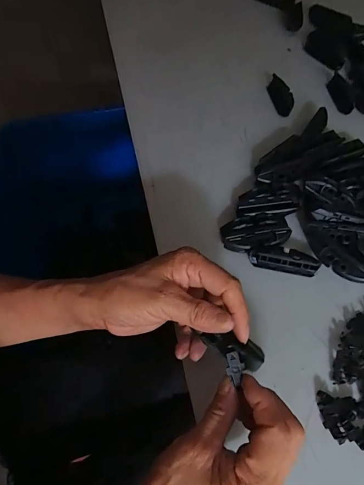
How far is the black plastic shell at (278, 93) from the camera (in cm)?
47.6
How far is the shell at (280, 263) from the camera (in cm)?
36.3
